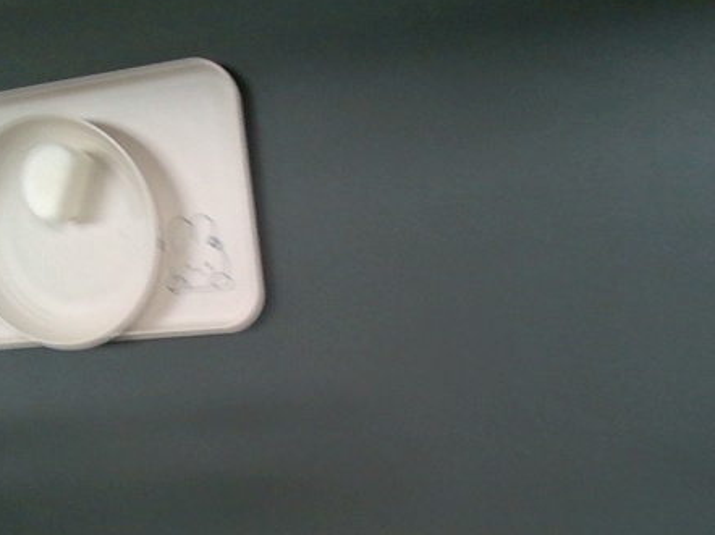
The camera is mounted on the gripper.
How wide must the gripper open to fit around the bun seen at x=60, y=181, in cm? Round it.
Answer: 5 cm
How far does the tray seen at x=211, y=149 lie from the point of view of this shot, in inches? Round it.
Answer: 20 in
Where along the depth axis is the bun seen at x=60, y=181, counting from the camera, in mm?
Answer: 534 mm
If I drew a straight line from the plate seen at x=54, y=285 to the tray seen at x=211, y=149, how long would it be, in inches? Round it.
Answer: 8 in
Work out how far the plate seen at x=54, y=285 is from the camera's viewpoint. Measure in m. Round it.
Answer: 0.57 m
